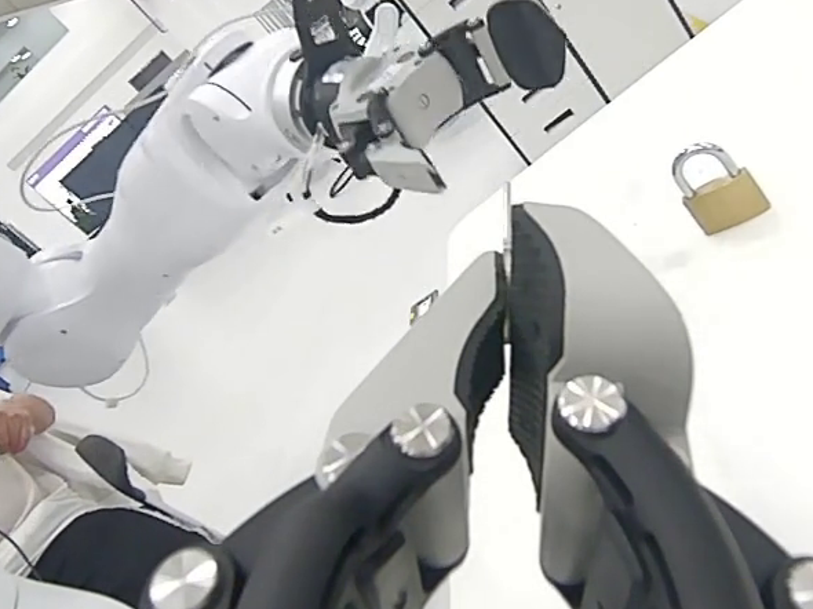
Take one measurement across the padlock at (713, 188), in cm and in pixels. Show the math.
Physical size ≈ 4.1 cm
Edges: (686, 208), (742, 168)
Apparent size = √((742 - 686)² + (208 - 168)²) = 69 px
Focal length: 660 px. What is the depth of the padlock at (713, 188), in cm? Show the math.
Distance from the camera = focal length × physical size / apparent size = 660 × 4.1 / 69 = 39.2 cm
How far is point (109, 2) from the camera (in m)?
5.534
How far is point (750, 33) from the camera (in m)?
0.591
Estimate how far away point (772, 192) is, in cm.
41.8
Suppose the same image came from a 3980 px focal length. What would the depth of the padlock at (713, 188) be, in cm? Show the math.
Distance from the camera = focal length × physical size / apparent size = 3980 × 4.1 / 69 = 236.5 cm
